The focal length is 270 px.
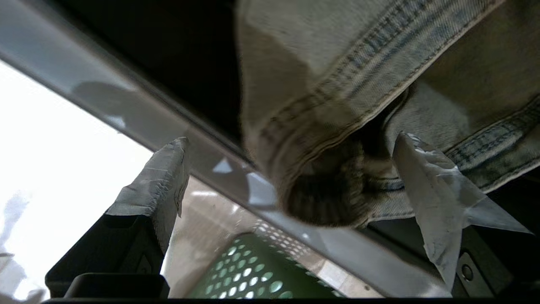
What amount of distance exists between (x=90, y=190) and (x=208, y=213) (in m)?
0.207

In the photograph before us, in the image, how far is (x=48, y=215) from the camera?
1.408ft

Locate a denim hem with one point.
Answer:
(337, 105)

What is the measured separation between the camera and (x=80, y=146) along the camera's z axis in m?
0.434

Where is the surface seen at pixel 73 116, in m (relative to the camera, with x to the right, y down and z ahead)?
(-0.310, -0.057, 0.423)

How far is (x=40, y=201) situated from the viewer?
421mm

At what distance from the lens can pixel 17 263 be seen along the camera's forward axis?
0.422 m

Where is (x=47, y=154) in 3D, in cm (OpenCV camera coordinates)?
(-34.5, 0.1, 41.7)

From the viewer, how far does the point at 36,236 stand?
1.398 ft

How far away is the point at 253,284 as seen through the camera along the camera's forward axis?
42.2 cm

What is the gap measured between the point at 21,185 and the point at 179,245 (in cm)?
26.8

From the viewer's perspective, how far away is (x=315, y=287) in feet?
1.278

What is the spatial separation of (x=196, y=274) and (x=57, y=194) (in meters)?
0.289

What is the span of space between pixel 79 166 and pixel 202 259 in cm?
28.5

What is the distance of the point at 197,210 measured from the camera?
53.4cm
